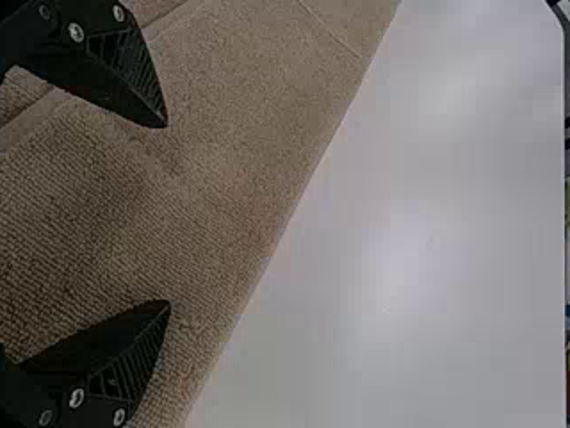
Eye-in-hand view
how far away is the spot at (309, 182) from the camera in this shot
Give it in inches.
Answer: approximately 10.9 in
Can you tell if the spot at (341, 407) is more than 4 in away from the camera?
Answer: yes
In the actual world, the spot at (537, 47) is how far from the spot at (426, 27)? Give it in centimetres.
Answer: approximately 36.2 cm
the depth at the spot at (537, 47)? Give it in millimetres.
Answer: approximately 656 mm
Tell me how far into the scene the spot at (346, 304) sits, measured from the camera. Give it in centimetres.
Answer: approximately 26.0 cm
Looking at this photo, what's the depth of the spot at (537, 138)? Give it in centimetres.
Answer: approximately 52.3 cm
